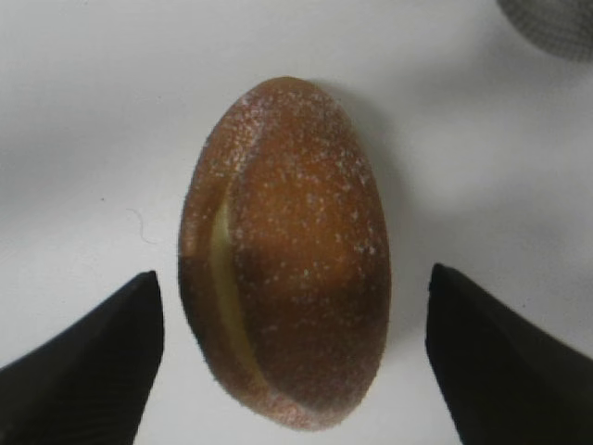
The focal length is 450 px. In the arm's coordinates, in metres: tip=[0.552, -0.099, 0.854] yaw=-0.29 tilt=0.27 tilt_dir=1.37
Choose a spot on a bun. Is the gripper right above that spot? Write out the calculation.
Bun: at (288, 251)
Spot straight below the gripper: (294, 301)
Gap right in the picture ≈ -0.001 m
Gap up in the picture ≈ 0.015 m
Picture right, in the arm's axes = (cos(yaw), sin(yaw)) = (cos(-0.29), sin(-0.29)) = (0.958, -0.286)
Picture up, in the arm's axes = (-sin(yaw), cos(yaw)) = (0.286, 0.958)
Move = gap right × picture right + gap up × picture up = -0.001 × (0.958, -0.286) + 0.015 × (0.286, 0.958) = (0.003, 0.015) m
New position = tip + move = (0.552, -0.099) + (0.003, 0.015) = (0.555, -0.084) m
Length of the move = √(0.003² + 0.015²) = 0.015 m
Lined up (within 0.02 m)? 0.015 < 0.02, so yes
